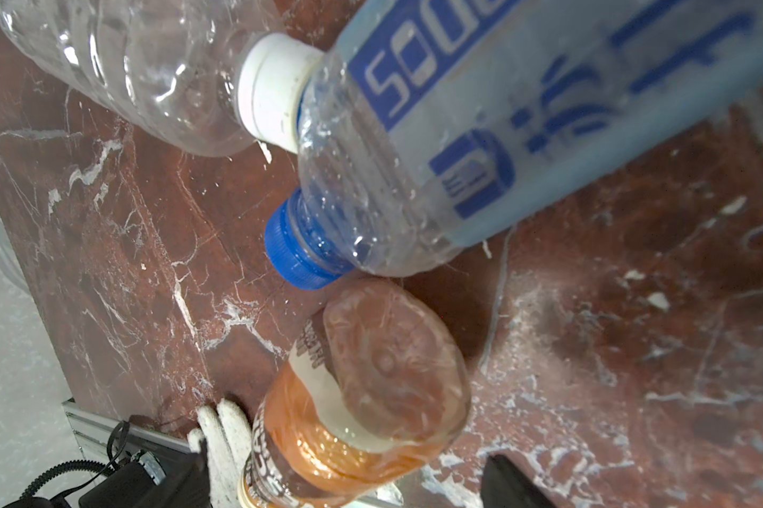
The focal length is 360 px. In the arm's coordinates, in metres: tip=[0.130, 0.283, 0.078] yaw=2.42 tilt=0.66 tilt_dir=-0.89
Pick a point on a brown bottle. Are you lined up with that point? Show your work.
Brown bottle: pixel (366, 405)
Where the gripper would land if lowered vertically: (352, 452)
Offset right in the picture ≈ 0.001 m
Offset up in the picture ≈ 0.013 m
Picture right, in the arm's axes = (cos(yaw), sin(yaw)) = (cos(2.42), sin(2.42)) = (-0.751, 0.661)
Picture up, in the arm's axes = (-sin(yaw), cos(yaw)) = (-0.661, -0.751)
Move = offset right · picture right + offset up · picture up = 0.001 · (-0.751, 0.661) + 0.013 · (-0.661, -0.751) = (-0.009, -0.009) m
Target = tip + move = (0.130, 0.283) + (-0.009, -0.009) = (0.121, 0.274) m
Length of the move = √((-0.009)² + (-0.009)²) = 0.013 m
Lined up (within 0.02 m)? 0.013 < 0.02, so yes
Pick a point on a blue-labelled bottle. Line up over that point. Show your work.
Blue-labelled bottle: pixel (515, 65)
Where the gripper would land if lowered vertically: (352, 452)
Offset right in the picture ≈ 0.026 m
Offset up in the picture ≈ 0.088 m
Picture right, in the arm's axes = (cos(yaw), sin(yaw)) = (cos(2.42), sin(2.42)) = (-0.751, 0.661)
Picture up, in the arm's axes = (-sin(yaw), cos(yaw)) = (-0.661, -0.751)
Move = offset right · picture right + offset up · picture up = 0.026 · (-0.751, 0.661) + 0.088 · (-0.661, -0.751) = (-0.078, -0.049) m
Target = tip + move = (0.130, 0.283) + (-0.078, -0.049) = (0.052, 0.234) m
Length of the move = √((-0.078)² + (-0.049)²) = 0.092 m
Already lined up (within 0.02 m)? 0.092 ≥ 0.02, so no
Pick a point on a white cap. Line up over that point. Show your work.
White cap: pixel (281, 60)
Where the gripper would land if lowered vertically: (352, 452)
Offset right in the picture ≈ -0.041 m
Offset up in the picture ≈ 0.095 m
Picture right, in the arm's axes = (cos(yaw), sin(yaw)) = (cos(2.42), sin(2.42)) = (-0.751, 0.661)
Picture up, in the arm's axes = (-sin(yaw), cos(yaw)) = (-0.661, -0.751)
Move = offset right · picture right + offset up · picture up = -0.041 · (-0.751, 0.661) + 0.095 · (-0.661, -0.751) = (-0.032, -0.098) m
Target = tip + move = (0.130, 0.283) + (-0.032, -0.098) = (0.098, 0.185) m
Length of the move = √((-0.032)² + (-0.098)²) = 0.103 m
Already lined up (within 0.02 m)? 0.103 ≥ 0.02, so no
